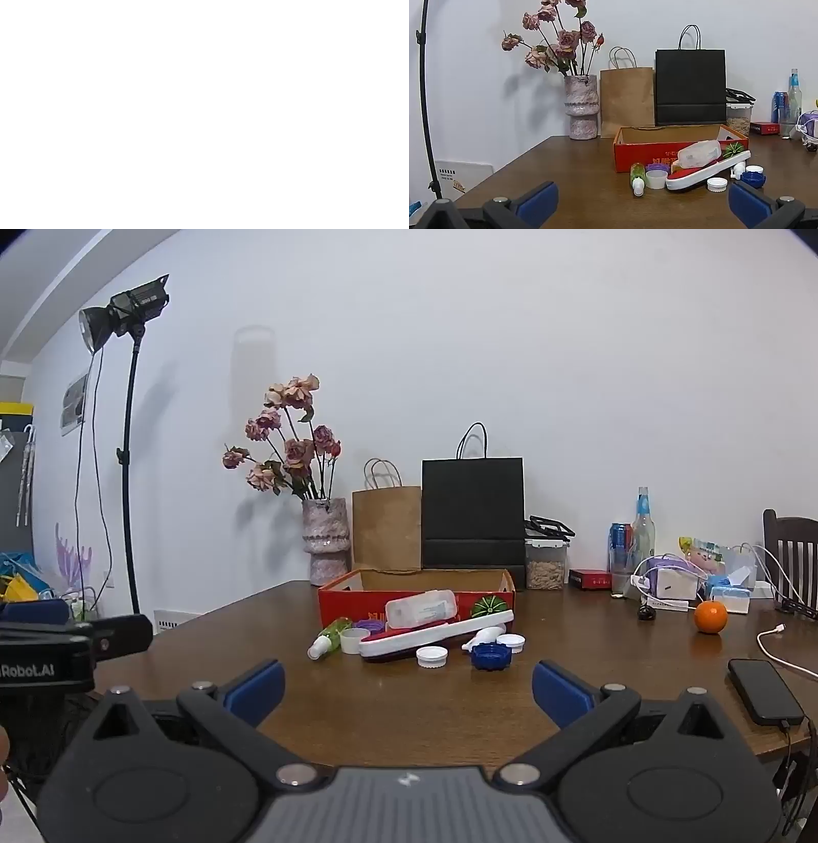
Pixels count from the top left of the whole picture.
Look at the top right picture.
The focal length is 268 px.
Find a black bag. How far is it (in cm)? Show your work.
Position in the image: (690, 87)
Edges: (655, 75), (725, 74)
Size in the image = √((725 − 655)² + (75 − 74)²) = 70 px
Real size ≈ 25.2 cm
Distance from the camera = focal length × real size / size in the image = 268 × 25.2 / 70 = 96.5 cm
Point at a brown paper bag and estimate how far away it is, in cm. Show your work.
Position in the image: (627, 101)
Edges: (600, 92), (653, 91)
Size in the image = √((653 − 600)² + (92 − 91)²) = 53 px
Real size ≈ 20.4 cm
Distance from the camera = focal length × real size / size in the image = 268 × 20.4 / 53 = 103.2 cm
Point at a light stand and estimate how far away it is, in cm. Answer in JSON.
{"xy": [422, 58], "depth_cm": 71.6}
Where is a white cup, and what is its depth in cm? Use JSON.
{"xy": [656, 178], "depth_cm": 51.8}
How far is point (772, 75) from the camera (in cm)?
102.7
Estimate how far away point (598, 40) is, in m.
0.819
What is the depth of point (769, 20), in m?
0.992
